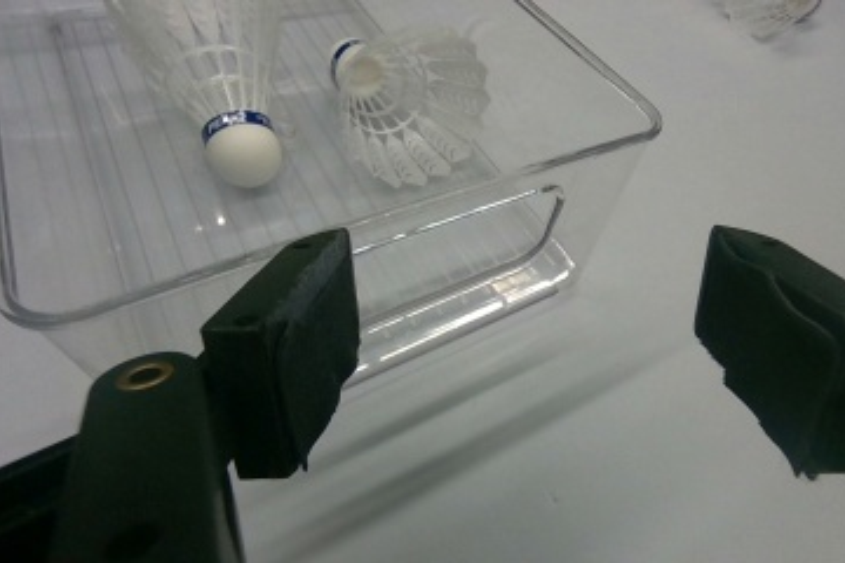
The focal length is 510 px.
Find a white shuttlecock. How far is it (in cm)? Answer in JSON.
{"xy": [407, 76], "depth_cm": 23.0}
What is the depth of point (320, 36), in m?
0.283
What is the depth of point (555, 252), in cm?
21.4
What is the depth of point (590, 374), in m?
0.184
